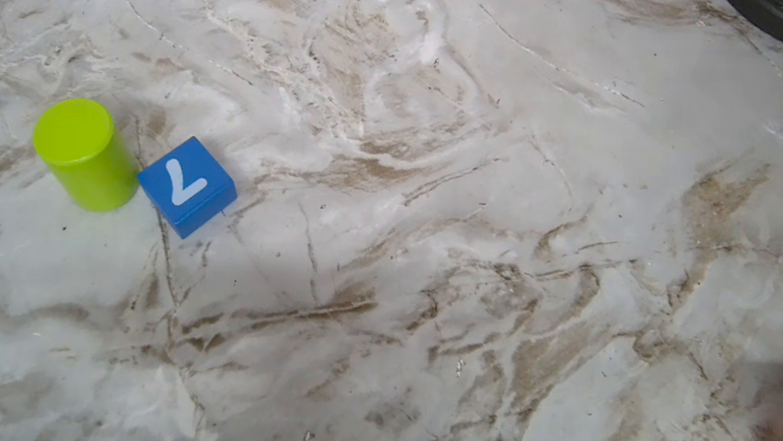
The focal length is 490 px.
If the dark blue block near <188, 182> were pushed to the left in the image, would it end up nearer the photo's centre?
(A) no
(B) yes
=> (A)
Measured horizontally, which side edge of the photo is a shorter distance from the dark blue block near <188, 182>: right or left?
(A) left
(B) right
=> (A)
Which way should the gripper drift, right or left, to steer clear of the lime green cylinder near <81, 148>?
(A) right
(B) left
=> (A)
